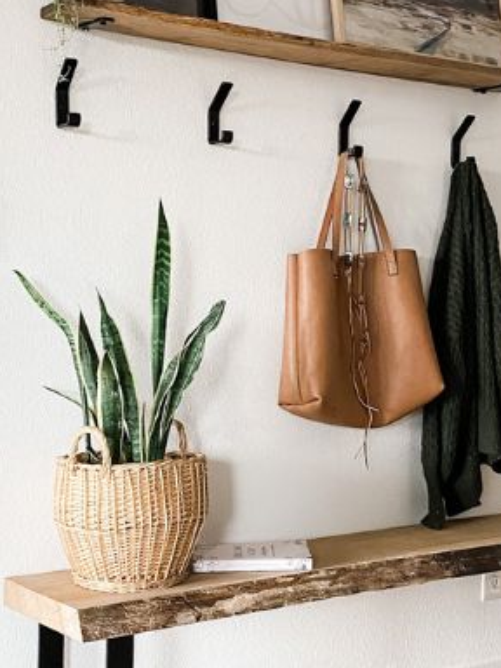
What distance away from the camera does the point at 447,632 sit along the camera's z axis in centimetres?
313

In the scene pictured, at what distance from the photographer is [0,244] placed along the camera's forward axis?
246 centimetres

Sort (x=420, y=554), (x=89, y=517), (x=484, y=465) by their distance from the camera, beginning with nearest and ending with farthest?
(x=89, y=517), (x=420, y=554), (x=484, y=465)

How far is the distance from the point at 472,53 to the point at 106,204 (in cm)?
100

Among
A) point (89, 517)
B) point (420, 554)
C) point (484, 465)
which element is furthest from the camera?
point (484, 465)

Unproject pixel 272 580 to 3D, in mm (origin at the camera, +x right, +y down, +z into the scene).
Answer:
(42, 441, 2398)

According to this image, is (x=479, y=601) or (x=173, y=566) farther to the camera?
(x=479, y=601)

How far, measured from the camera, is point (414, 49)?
290 centimetres

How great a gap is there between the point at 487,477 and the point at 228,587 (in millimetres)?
1062

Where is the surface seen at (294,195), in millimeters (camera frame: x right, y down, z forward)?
(98, -306, 2856)

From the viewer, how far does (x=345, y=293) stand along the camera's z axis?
9.30ft

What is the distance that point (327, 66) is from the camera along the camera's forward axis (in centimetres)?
286

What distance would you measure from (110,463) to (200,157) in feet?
2.47

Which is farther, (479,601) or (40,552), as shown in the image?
(479,601)

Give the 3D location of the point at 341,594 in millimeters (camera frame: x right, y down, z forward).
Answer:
(175, 491, 2512)

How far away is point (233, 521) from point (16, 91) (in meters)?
0.99

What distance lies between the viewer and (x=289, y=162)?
2.85 m

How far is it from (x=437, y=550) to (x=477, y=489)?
350 millimetres

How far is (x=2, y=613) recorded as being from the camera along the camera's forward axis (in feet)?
8.15

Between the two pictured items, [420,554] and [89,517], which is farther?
[420,554]

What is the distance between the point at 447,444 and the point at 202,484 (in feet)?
2.64

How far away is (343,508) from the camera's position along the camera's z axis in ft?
9.66

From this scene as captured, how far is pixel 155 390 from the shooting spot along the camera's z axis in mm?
2381
